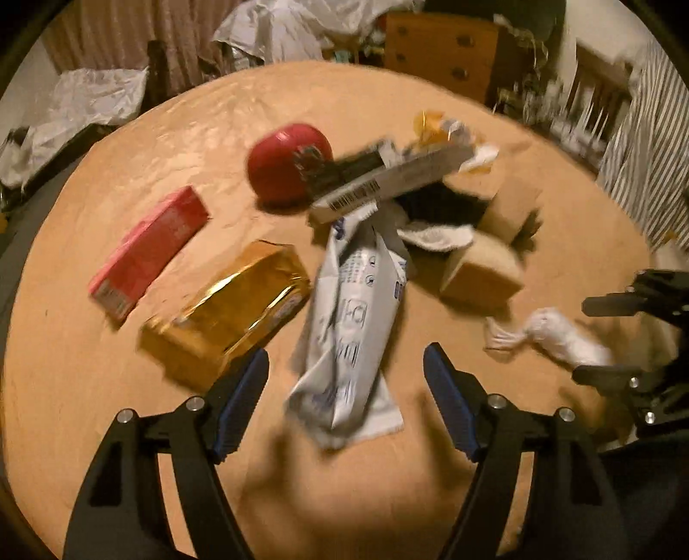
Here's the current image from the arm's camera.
[request] Work out how far the white pouch at (349, 328) is from the camera's viewpoint. Tell me briefly.
[reply] From the lens, the white pouch at (349, 328) is about 107 mm away.
[request] How far is the point at (530, 396) away from the white pouch at (349, 328)? Tell me briefly.
[reply] The estimated distance from the white pouch at (349, 328) to the point at (530, 396) is 121 mm.
[request] Distance of the point at (530, 396) from the lens? Tell me briefly.
[reply] In camera coordinates, the point at (530, 396) has a depth of 120 mm.
[request] What is the distance between the camera and the point at (426, 112)? Tell me briefly.
[reply] Relative to the camera, the point at (426, 112) sits at a depth of 241 mm.
